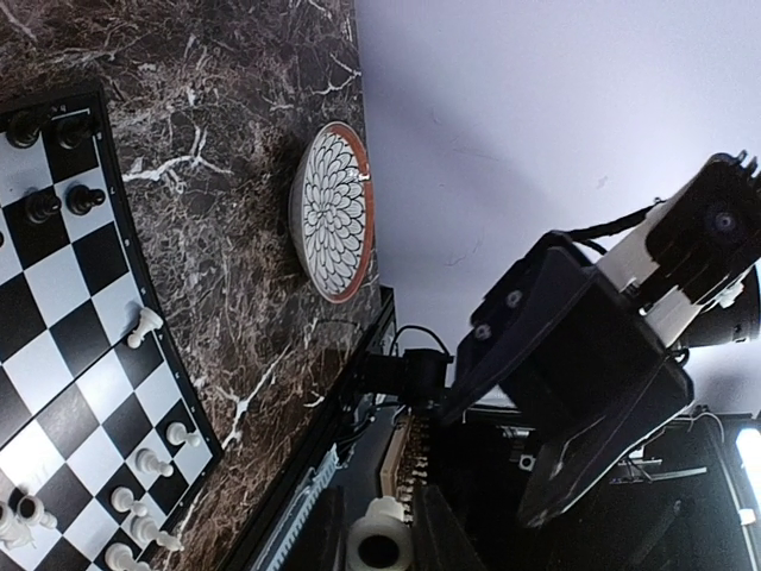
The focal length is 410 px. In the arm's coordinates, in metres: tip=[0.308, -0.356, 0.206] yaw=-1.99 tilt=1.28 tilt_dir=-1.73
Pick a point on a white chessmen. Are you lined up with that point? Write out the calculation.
White chessmen: at (151, 321)
Going straight down, the gripper lands at: (378, 503)
Error right in the picture ≈ 0.079 m (measured parallel to the ground, though from here the point appears left of the landing spot)
Error up in the picture ≈ 0.016 m
Picture right, in the arm's axes = (cos(yaw), sin(yaw)) = (cos(-1.99), sin(-1.99)) = (-0.407, -0.913)
Picture up, in the arm's axes = (-sin(yaw), cos(yaw)) = (0.913, -0.407)
Move = error right * picture right + error up * picture up = 0.079 * (-0.407, -0.913) + 0.016 * (0.913, -0.407) = (-0.018, -0.079) m
Goal = tip + move = (0.308, -0.356) + (-0.018, -0.079) = (0.290, -0.435) m
Distance to move = sqrt((-0.018)^2 + (-0.079)^2) = 0.081 m
Lined up (within 0.02 m)? 0.081 >= 0.02, so no
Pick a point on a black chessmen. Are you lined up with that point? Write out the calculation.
Black chessmen: at (43, 205)
Going straight down, the gripper lands at: (378, 503)
Error right in the picture ≈ 0.015 m (measured parallel to the ground, though from here the point appears left of the landing spot)
Error up in the picture ≈ 0.084 m
Picture right, in the arm's axes = (cos(yaw), sin(yaw)) = (cos(-1.99), sin(-1.99)) = (-0.407, -0.913)
Picture up, in the arm's axes = (-sin(yaw), cos(yaw)) = (0.913, -0.407)
Move = error right * picture right + error up * picture up = 0.015 * (-0.407, -0.913) + 0.084 * (0.913, -0.407) = (0.071, -0.048) m
Goal = tip + move = (0.308, -0.356) + (0.071, -0.048) = (0.379, -0.404) m
Distance to move = sqrt(0.071^2 + (-0.048)^2) = 0.086 m
Lined up (within 0.02 m)? 0.086 >= 0.02, so no
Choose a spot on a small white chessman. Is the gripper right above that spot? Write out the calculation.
Small white chessman: at (146, 460)
Going straight down, the gripper lands at: (378, 503)
Error right in the picture ≈ 0.060 m (measured parallel to the ground, though from here the point appears left of the landing spot)
Error up in the picture ≈ -0.071 m (measured parallel to the ground, though from here the point appears above the landing spot)
Picture right, in the arm's axes = (cos(yaw), sin(yaw)) = (cos(-1.99), sin(-1.99)) = (-0.407, -0.913)
Picture up, in the arm's axes = (-sin(yaw), cos(yaw)) = (0.913, -0.407)
Move = error right * picture right + error up * picture up = 0.060 * (-0.407, -0.913) + (-0.071) * (0.913, -0.407) = (-0.089, -0.026) m
Goal = tip + move = (0.308, -0.356) + (-0.089, -0.026) = (0.219, -0.382) m
Distance to move = sqrt((-0.089)^2 + (-0.026)^2) = 0.093 m
Lined up (within 0.02 m)? 0.093 >= 0.02, so no
